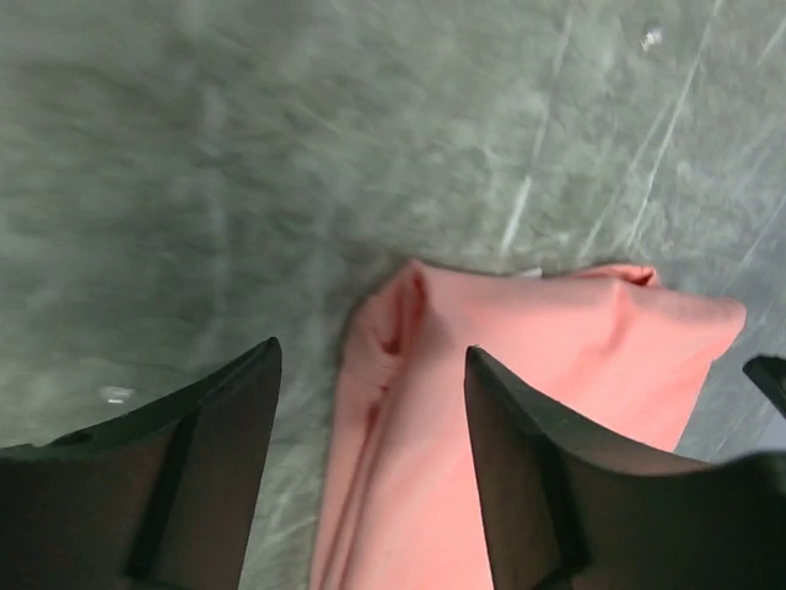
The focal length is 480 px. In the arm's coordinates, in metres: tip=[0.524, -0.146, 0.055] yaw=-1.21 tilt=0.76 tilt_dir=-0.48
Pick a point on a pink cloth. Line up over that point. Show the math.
Pink cloth: pixel (618, 347)
Where the gripper would land: (322, 317)
Offset right in the picture ≈ 0.146 m
Offset up in the picture ≈ -0.041 m
Picture right, in the arm's axes = (cos(yaw), sin(yaw)) = (cos(-1.21), sin(-1.21)) = (0.353, -0.936)
Picture up, in the arm's axes = (-sin(yaw), cos(yaw)) = (0.936, 0.353)
Move = offset right × picture right + offset up × picture up = 0.146 × (0.353, -0.936) + (-0.041) × (0.936, 0.353) = (0.013, -0.151) m
New position = tip + move = (0.524, -0.146) + (0.013, -0.151) = (0.537, -0.297) m
Distance to move = √(0.013² + (-0.151)²) = 0.152 m
Lined up before moving (within 0.02 m)? 0.152 ≥ 0.02, so no
